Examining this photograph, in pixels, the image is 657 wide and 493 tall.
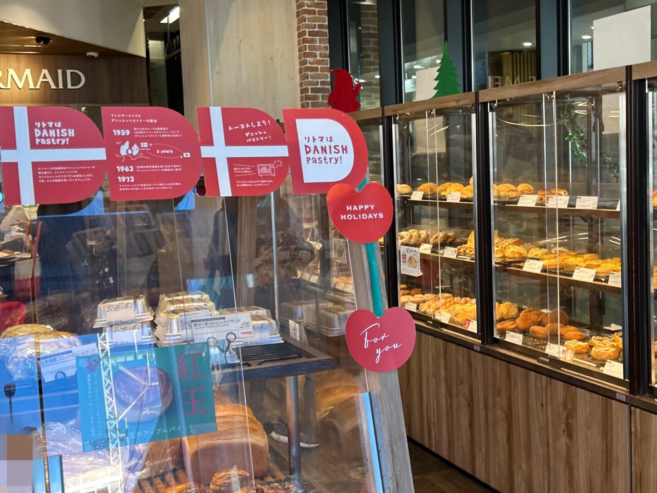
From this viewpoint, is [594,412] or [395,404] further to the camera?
[594,412]

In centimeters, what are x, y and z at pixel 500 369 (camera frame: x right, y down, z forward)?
(88, 63, 410)

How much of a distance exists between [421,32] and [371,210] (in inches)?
180

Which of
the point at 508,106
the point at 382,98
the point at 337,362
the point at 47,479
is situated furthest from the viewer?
the point at 382,98

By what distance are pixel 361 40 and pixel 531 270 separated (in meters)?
3.67

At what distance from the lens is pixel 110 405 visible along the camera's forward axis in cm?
179

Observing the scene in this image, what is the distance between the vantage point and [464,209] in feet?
15.5

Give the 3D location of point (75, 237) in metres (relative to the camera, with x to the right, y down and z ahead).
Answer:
(-0.56, -0.02, 1.87)

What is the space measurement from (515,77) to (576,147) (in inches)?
57.5

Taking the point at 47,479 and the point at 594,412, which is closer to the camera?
the point at 47,479

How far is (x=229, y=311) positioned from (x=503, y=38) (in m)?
3.79

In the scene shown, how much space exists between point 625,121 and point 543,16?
1.61 m

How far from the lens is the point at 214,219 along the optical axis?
6.50 feet

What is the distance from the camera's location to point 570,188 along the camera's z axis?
3.77 meters

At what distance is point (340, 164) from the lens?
2.00 metres

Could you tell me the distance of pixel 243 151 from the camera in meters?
1.90

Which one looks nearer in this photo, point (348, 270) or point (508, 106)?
point (348, 270)

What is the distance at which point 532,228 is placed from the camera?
162 inches

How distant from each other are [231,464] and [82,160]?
739 mm

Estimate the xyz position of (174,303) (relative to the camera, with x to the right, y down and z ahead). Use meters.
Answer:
(-0.35, 0.13, 1.91)

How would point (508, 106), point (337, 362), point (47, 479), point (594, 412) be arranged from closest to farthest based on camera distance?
point (47, 479) < point (337, 362) < point (594, 412) < point (508, 106)

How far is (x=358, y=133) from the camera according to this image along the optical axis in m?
2.04

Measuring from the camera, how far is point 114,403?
70.7 inches
